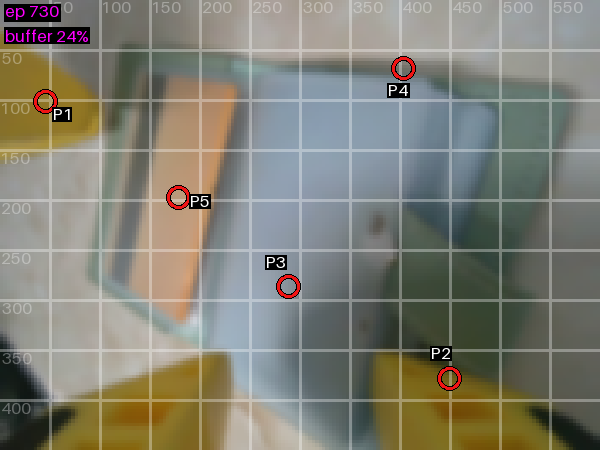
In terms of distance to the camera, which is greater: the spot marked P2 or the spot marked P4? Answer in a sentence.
Between the spot marked P4 and the spot marked P2, the one that lies farther from the camera is the spot marked P4.
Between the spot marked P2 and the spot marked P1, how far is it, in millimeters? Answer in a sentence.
The direct distance between the spot marked P1 and the spot marked P2 works out to 132 mm.
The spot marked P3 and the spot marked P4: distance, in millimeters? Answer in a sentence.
The spot marked P3 and the spot marked P4 are 65 mm apart.
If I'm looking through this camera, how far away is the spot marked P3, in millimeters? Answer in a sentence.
Looking through the camera, the spot marked P3 is about 100 mm away.
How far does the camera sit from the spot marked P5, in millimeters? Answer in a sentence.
The depth of the spot marked P5 is 138 mm.
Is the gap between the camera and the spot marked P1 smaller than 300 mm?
Yep.
